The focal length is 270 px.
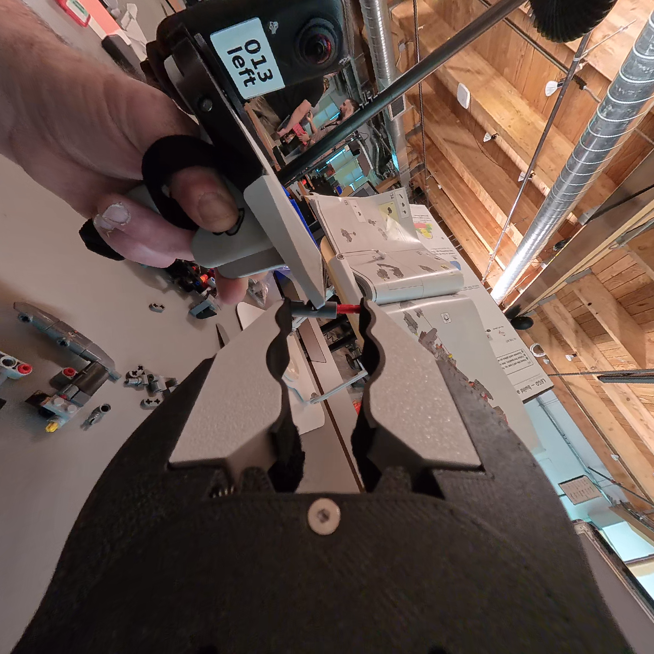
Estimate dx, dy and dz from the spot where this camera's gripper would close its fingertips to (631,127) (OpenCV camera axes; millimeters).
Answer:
(1915, -1237, 1572)

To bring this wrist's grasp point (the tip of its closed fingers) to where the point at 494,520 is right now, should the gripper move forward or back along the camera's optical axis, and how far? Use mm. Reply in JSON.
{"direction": "back", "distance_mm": 100}

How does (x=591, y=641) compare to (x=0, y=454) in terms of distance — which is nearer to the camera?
(x=591, y=641)

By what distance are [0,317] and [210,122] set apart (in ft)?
0.609

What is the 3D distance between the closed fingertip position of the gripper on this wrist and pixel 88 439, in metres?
0.186

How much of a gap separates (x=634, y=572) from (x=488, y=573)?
24.507ft

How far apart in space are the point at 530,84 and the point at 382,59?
248.0cm

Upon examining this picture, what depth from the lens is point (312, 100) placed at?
2934 millimetres

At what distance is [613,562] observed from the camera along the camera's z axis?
0.597 metres

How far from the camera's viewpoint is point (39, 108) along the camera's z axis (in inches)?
5.15

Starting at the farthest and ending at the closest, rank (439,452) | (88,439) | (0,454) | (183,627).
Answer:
(88,439), (0,454), (439,452), (183,627)

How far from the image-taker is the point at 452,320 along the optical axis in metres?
0.423

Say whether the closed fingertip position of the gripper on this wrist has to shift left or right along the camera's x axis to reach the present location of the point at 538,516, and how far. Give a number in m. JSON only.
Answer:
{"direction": "right", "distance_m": 0.041}

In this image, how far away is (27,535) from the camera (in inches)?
5.56

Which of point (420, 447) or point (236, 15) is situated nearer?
point (420, 447)

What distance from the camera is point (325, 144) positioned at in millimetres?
1012

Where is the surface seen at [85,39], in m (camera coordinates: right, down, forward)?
(-0.384, -0.458, 0.436)

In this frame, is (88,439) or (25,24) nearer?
(25,24)

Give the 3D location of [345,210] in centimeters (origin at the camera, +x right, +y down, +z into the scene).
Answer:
(3.4, -21.0, 49.5)

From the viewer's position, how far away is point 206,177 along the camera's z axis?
128 millimetres

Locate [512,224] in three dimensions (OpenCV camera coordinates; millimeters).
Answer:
(2879, -1586, 4251)

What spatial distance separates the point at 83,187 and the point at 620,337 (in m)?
5.190

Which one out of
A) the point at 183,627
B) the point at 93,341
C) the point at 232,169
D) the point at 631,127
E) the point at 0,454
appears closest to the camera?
the point at 183,627

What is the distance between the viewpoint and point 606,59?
77.26 inches

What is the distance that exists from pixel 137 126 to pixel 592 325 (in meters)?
6.030

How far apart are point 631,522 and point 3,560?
8.018m

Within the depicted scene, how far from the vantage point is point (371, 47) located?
14.367 ft
